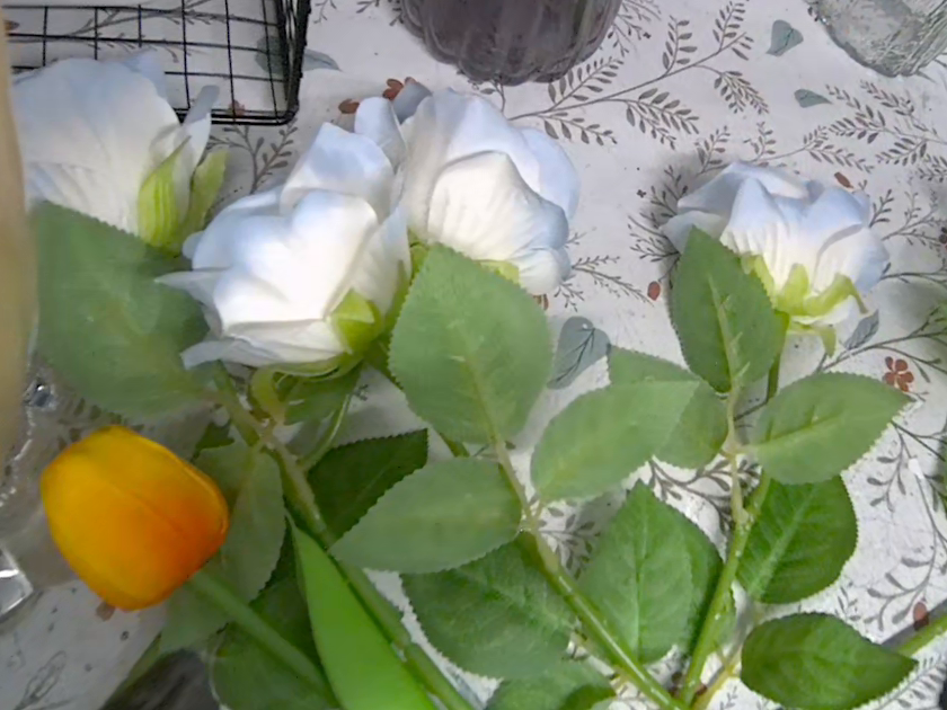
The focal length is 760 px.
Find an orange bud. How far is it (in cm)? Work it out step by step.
Location: (135, 507)
Endpoints: (71, 446), (188, 576)
Apparent span = sqrt((188 - 71)^2 + (576 - 446)^2) = 175 px
Real span: about 4.2 cm
Distance = focal length * real span / apparent span = 760 * 4.2 / 175 = 18.2 cm
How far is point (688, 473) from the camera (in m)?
0.28
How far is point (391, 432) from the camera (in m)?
0.26
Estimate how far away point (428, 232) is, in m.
0.25
